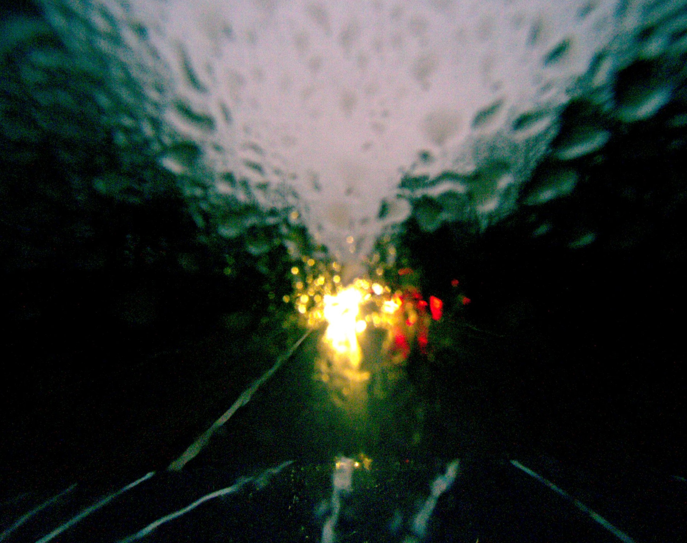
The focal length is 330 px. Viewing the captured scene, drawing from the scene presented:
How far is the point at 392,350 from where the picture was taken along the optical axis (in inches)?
354

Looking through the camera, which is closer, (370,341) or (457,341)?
(457,341)

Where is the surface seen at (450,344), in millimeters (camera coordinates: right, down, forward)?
(3274, 2214, 9829)

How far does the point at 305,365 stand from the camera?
7544 mm

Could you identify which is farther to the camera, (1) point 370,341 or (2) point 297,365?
(1) point 370,341

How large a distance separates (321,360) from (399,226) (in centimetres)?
6583

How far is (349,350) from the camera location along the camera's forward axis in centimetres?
934

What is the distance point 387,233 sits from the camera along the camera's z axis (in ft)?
237

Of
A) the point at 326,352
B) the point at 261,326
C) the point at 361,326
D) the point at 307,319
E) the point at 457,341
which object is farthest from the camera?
the point at 307,319

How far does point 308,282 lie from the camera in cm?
7403

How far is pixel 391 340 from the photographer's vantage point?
10.9 meters

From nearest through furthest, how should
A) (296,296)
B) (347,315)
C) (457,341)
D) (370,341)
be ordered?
(457,341), (370,341), (347,315), (296,296)

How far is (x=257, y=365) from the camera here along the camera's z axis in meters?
7.89

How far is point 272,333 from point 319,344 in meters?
5.20

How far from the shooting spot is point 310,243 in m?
50.7

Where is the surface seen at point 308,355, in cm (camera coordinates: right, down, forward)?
(-95, 226, 873)

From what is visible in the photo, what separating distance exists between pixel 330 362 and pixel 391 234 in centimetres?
6352

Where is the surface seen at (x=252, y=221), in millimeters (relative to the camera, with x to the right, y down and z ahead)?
(-13212, -7234, 48242)

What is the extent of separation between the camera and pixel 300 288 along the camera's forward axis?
2658 inches

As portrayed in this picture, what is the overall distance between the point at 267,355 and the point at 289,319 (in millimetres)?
13401

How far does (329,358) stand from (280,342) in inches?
165

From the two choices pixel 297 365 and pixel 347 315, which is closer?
pixel 297 365

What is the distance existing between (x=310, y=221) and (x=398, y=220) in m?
29.1
